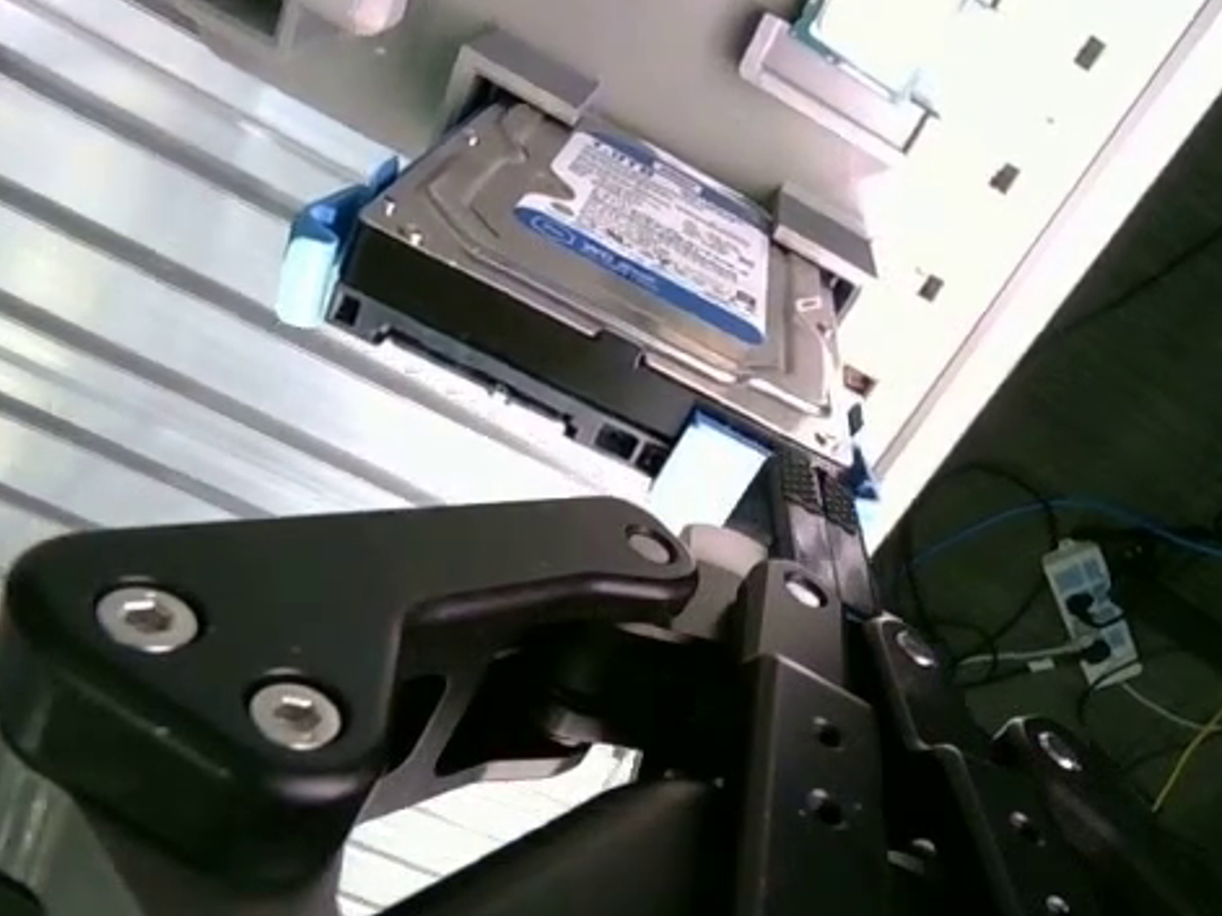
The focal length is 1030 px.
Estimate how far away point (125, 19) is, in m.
0.299
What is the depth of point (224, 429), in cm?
37.3
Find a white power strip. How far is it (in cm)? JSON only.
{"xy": [1075, 569], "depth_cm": 135.3}
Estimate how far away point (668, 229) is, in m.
0.249
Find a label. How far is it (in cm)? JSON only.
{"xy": [647, 219], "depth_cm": 24.7}
